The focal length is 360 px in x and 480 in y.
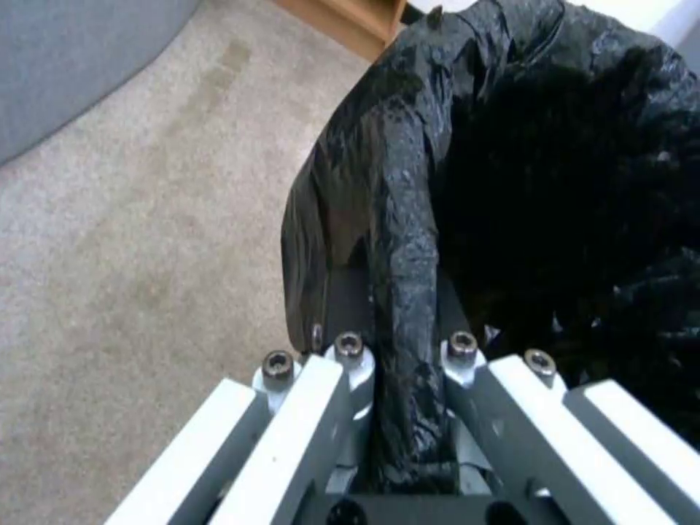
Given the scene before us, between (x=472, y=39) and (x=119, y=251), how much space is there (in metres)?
0.421

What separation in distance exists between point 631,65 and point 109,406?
1.411 ft

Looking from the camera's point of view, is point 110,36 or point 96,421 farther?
point 110,36

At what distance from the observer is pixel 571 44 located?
0.151m

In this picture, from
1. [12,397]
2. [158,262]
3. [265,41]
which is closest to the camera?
[12,397]

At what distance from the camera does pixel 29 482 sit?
28.7 cm

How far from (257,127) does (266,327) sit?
29.7 centimetres

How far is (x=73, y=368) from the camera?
0.336m

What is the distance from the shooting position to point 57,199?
16.12 inches

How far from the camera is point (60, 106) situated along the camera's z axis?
0.440 meters

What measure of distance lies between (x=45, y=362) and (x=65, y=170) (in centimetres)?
19.5

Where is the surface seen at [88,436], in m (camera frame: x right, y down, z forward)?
(-0.236, 0.118, 0.317)

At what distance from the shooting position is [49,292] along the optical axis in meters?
0.359

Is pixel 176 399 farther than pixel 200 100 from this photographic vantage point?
No

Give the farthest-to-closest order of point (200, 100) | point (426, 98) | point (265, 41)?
point (265, 41)
point (200, 100)
point (426, 98)

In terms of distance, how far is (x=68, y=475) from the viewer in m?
0.298

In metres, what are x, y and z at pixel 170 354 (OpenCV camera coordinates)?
(-0.192, 0.074, 0.379)

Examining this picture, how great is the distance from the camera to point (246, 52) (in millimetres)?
705

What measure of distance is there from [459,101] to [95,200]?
457 mm

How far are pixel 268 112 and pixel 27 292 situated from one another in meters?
0.409

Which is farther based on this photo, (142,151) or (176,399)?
(142,151)

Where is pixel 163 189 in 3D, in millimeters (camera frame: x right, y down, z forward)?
(-250, -73, 474)

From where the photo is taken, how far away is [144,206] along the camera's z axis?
17.75 inches
